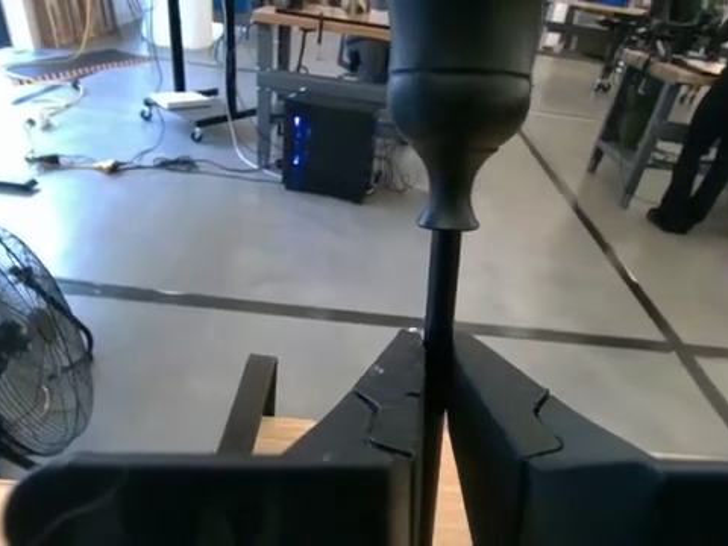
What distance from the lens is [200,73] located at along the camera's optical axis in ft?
12.064

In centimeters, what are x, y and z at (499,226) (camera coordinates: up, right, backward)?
(23.5, 69.2, -247.6)

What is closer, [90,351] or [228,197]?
[90,351]

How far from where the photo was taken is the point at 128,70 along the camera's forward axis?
402.8cm

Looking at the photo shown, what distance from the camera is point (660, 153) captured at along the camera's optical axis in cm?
312.5

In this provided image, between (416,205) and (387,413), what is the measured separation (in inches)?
100.60

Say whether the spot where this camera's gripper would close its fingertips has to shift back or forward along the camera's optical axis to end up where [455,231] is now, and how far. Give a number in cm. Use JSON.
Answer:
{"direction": "back", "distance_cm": 2.0}

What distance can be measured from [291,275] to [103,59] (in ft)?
11.080

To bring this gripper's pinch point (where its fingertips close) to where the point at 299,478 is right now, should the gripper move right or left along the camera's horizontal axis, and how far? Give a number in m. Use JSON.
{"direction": "left", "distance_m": 0.020}

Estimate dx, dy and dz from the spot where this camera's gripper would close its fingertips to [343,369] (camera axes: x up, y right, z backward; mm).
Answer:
(-294, -80, -1498)

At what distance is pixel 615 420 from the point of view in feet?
4.958

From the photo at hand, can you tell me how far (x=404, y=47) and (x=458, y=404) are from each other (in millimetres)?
62

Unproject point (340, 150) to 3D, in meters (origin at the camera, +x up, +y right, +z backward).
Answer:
(0.649, -0.122, -2.631)

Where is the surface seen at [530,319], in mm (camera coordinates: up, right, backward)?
(-181, 652, -1897)

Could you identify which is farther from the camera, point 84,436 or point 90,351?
point 90,351

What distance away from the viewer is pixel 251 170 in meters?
2.748

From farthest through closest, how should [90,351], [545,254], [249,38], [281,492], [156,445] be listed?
[249,38] → [545,254] → [90,351] → [156,445] → [281,492]

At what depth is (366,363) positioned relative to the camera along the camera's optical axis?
1634 millimetres

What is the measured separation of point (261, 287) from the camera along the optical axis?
1.920m

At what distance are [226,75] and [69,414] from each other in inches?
93.27

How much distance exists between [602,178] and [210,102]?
8.544ft

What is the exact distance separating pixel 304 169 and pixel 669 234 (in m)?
2.014

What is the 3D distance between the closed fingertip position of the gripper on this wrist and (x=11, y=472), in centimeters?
143.8

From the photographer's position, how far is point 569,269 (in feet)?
7.246

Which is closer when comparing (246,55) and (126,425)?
(126,425)

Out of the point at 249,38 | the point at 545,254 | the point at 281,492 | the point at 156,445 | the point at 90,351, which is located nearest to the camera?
the point at 281,492

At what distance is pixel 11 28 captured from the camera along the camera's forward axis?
433.4 cm
